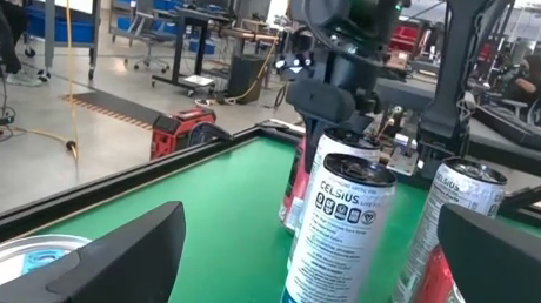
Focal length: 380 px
To close the gap between the red can at (296,184) and the white-labelled can at (467,183) by moving only the red can at (296,184), which way should the arm slide it in the image, left or right?

right

If the camera fired its flash, would the red can at (296,184) catch less of that light than the white can at (349,201)?

yes

Sliding the white-labelled can at (467,183) straight sideways out of the frame, which way is the shorter trip, left or right?

right

In a re-render with exponential distance fog, which would show stronger contrast, the red can at (296,184) or the white can at (349,201)?

the white can

